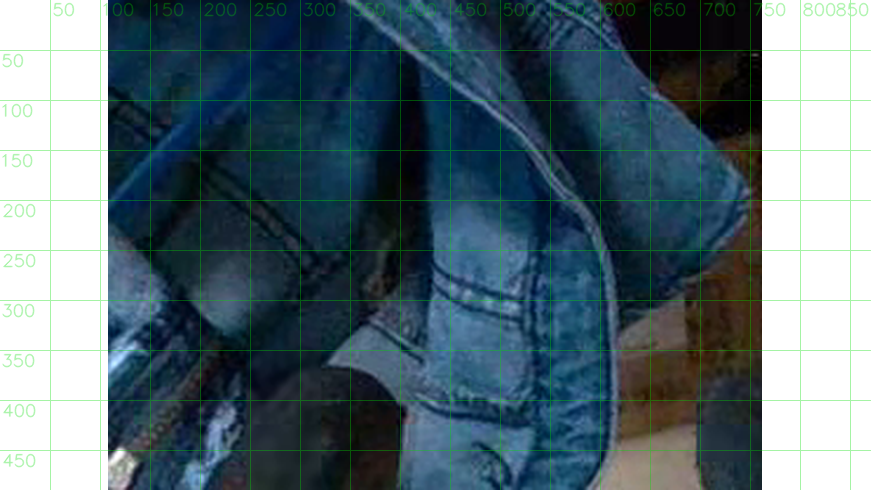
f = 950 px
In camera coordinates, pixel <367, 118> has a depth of 33 centimeters.
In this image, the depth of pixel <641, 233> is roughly 37 centimeters.
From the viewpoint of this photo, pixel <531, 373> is 31 centimeters away.
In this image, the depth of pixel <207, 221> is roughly 31 centimeters.
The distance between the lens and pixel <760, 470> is 8 centimeters.
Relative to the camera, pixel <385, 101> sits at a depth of 33 centimeters.
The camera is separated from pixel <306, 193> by 32 centimeters.
